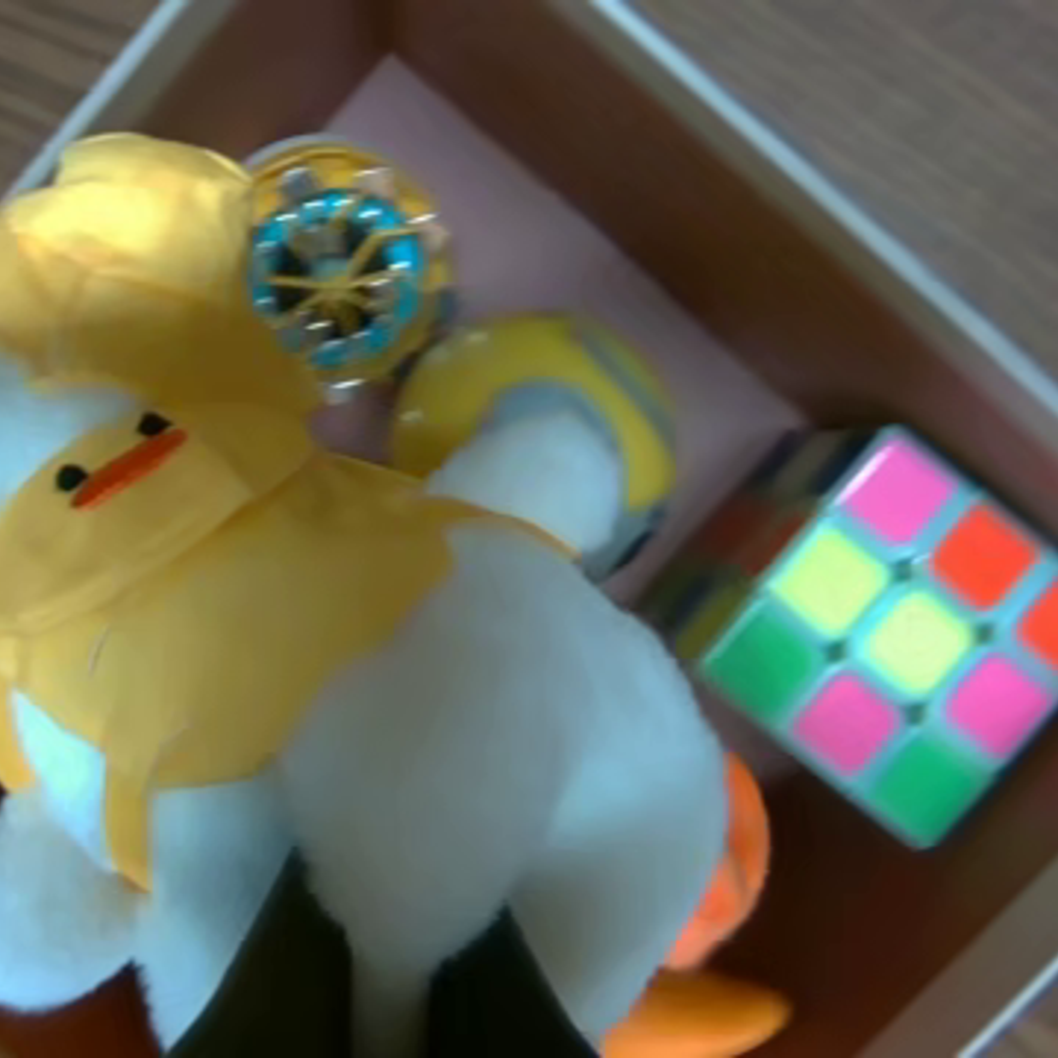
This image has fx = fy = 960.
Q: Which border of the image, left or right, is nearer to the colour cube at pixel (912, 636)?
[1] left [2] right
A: [2] right
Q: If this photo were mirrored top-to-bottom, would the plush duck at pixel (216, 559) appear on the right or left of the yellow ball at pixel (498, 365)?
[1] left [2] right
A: [1] left
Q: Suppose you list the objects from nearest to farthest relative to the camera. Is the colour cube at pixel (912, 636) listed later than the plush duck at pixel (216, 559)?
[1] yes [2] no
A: [1] yes
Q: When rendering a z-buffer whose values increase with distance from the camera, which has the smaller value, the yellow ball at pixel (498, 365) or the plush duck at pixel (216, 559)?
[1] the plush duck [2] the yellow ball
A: [1] the plush duck
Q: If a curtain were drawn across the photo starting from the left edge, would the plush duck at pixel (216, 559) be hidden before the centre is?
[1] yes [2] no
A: [1] yes
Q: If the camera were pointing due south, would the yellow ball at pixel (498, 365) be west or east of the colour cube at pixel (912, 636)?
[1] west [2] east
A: [2] east
